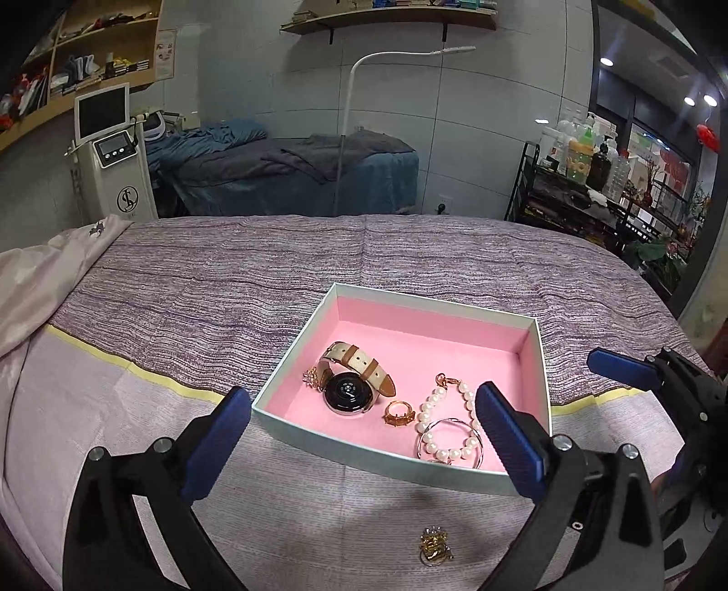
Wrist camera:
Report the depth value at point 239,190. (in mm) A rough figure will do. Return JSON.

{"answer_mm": 1056}

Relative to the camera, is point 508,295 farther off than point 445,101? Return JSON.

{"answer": false}

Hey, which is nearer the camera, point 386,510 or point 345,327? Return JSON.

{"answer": "point 386,510"}

